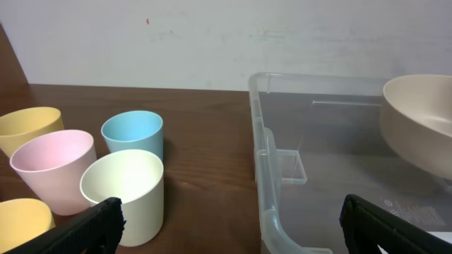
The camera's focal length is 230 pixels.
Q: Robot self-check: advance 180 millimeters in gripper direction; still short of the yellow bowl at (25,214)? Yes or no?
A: no
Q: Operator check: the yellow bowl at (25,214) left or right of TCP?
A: For the yellow bowl at (25,214), it's left.
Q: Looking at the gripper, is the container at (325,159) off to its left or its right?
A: Right.
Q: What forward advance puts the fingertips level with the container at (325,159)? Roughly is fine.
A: Estimated 10 inches.
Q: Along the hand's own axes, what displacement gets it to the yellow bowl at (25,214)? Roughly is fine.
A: Move 7 inches to the left, 3 inches down and 3 inches forward.
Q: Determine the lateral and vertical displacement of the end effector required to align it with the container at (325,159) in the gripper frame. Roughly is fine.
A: The alignment correction needed for the container at (325,159) in gripper coordinates is 6 inches to the right and 6 inches down.
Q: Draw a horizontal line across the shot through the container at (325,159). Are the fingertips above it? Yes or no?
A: No.
